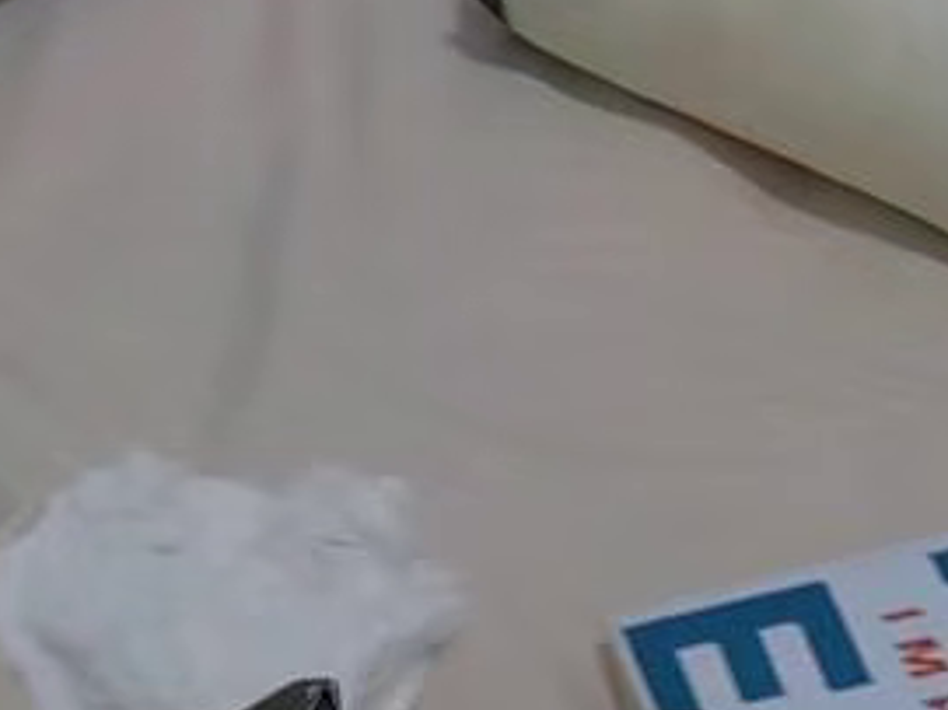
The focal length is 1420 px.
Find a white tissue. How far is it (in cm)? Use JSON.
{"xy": [166, 596], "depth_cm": 28.9}
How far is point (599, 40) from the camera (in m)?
0.388
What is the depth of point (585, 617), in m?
0.292
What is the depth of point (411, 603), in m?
0.288
